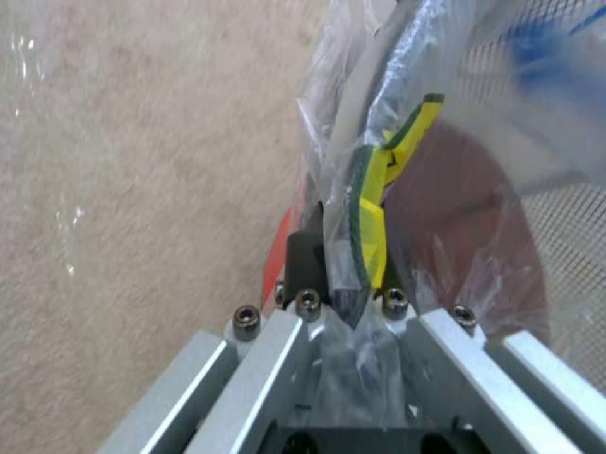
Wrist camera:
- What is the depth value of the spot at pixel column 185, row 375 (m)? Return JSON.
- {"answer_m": 0.074}
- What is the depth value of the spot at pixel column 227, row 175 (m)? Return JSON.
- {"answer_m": 0.383}
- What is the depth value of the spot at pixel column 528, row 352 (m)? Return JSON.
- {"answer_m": 0.075}
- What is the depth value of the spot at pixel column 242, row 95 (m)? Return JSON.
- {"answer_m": 0.411}
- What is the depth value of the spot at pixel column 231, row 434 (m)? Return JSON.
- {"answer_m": 0.060}
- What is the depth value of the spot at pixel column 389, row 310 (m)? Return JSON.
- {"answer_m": 0.095}
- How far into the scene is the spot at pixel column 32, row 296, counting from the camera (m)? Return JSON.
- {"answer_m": 0.310}
